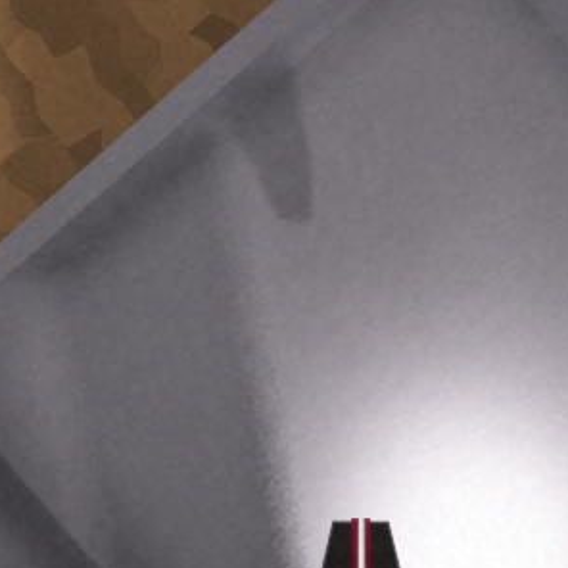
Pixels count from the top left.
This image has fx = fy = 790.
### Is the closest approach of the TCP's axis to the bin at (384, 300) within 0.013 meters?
no

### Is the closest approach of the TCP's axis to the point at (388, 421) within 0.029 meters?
yes

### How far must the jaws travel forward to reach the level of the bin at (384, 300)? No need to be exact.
Roughly 4 inches ahead of the tips.

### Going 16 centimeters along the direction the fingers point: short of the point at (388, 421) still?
no

